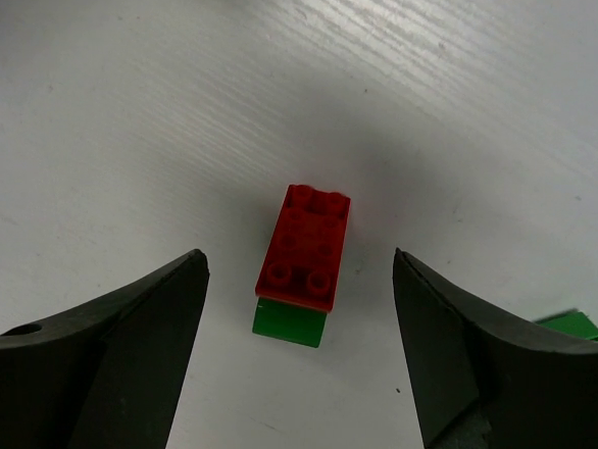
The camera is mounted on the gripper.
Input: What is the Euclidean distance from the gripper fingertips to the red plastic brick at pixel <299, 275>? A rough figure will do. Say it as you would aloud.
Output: Two centimetres.
